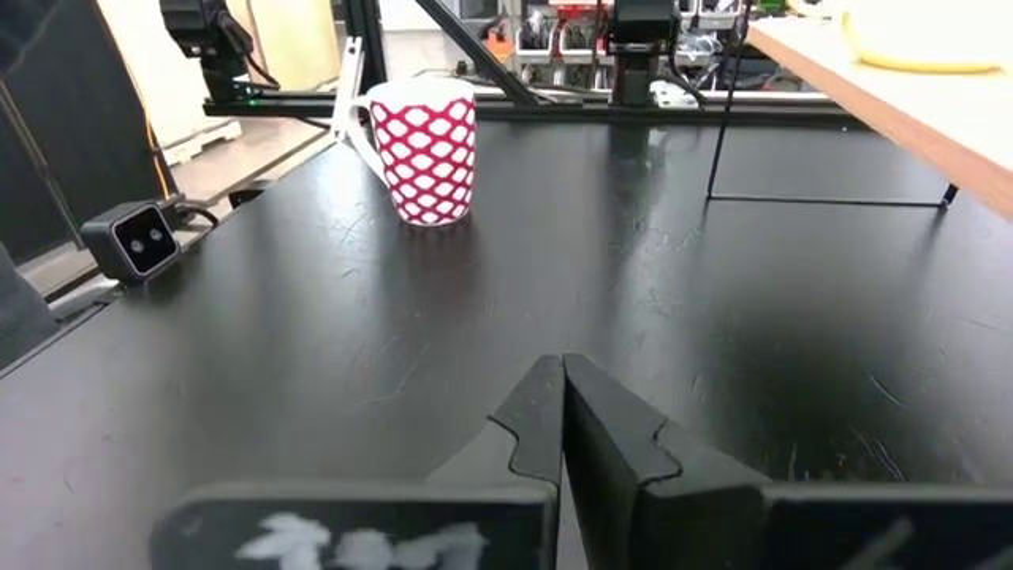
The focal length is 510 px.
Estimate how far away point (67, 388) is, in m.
0.289
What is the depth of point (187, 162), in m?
2.989
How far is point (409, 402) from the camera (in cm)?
27.4
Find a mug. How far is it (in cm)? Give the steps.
Location: (420, 108)
Edges: (410, 79), (410, 224)
Apparent size = 224 − 79 = 145 px
True size ≈ 11.9 cm
Depth = focal length × true size ÷ apparent size = 510 × 11.9 ÷ 145 = 41.9 cm
